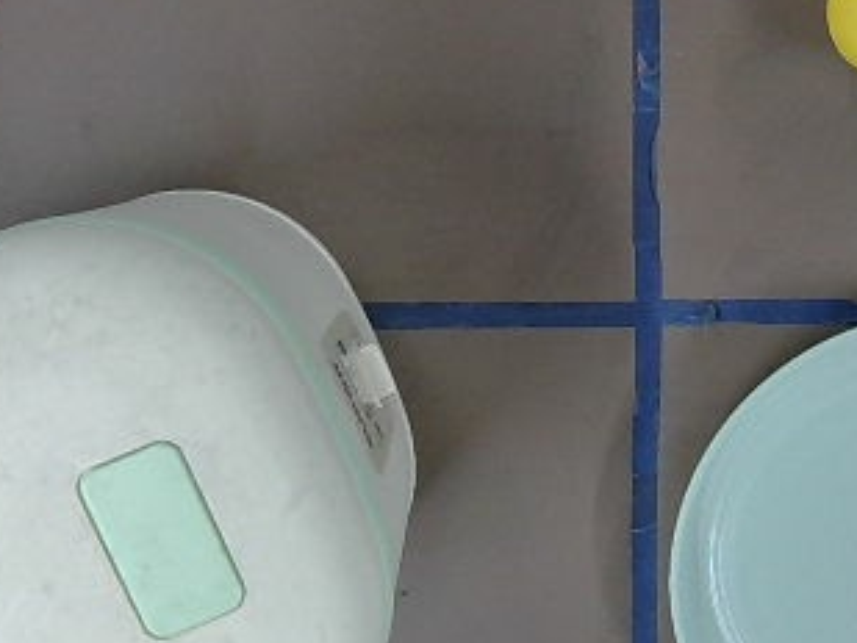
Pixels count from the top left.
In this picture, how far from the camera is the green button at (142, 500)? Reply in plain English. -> The green button at (142, 500) lies at roughly 30.3 centimeters from the camera.
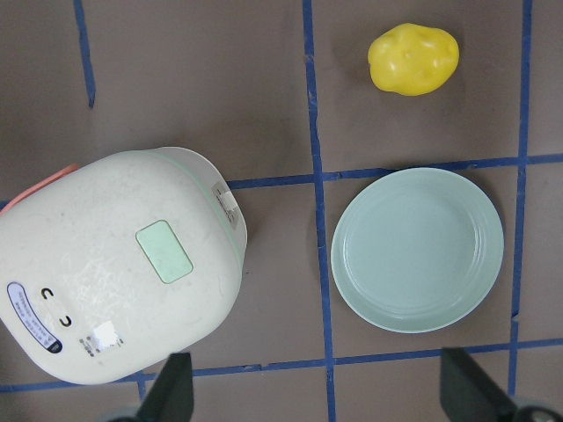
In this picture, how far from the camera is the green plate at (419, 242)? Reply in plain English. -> The green plate at (419, 242) lies at roughly 49.2 centimeters from the camera.
